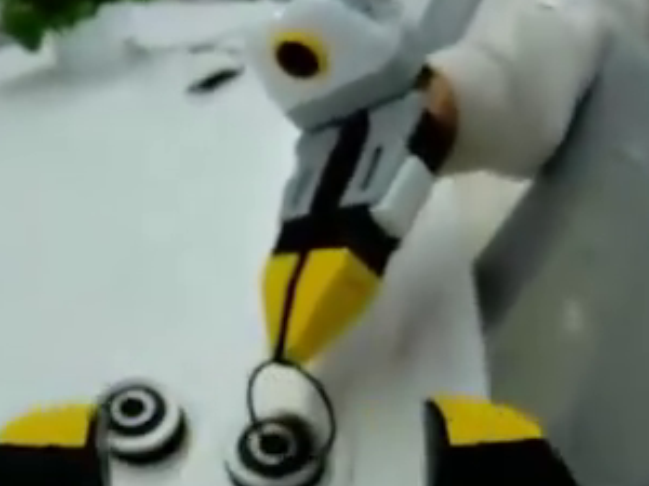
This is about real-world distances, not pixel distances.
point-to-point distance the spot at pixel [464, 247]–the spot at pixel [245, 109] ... 34.7 cm
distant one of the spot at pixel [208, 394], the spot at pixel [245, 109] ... The spot at pixel [245, 109]
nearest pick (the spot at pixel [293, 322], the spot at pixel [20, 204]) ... The spot at pixel [293, 322]
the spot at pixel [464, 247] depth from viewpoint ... 34.2 cm
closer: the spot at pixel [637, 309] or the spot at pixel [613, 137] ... The spot at pixel [637, 309]
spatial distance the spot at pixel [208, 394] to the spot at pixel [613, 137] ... 27.2 cm
